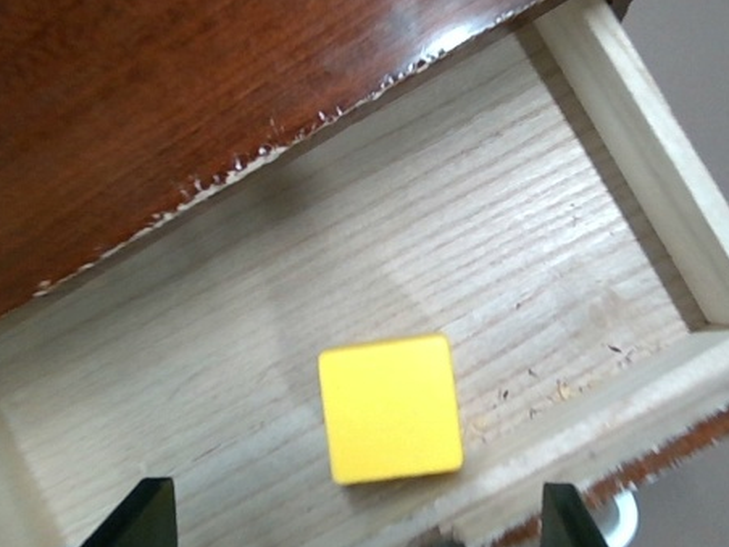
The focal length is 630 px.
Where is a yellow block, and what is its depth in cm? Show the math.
Location: (389, 389)
Opposite edges: (381, 342), (399, 477)
Size in the image = √((399 − 381)² + (477 − 342)²) = 136 px
Real size ≈ 4.9 cm
Distance = focal length × real size ÷ size in the image = 630 × 4.9 ÷ 136 = 22.7 cm
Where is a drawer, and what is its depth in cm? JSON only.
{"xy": [524, 207], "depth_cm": 27.8}
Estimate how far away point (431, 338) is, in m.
0.230
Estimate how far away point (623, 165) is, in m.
0.269
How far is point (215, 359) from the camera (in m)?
0.283
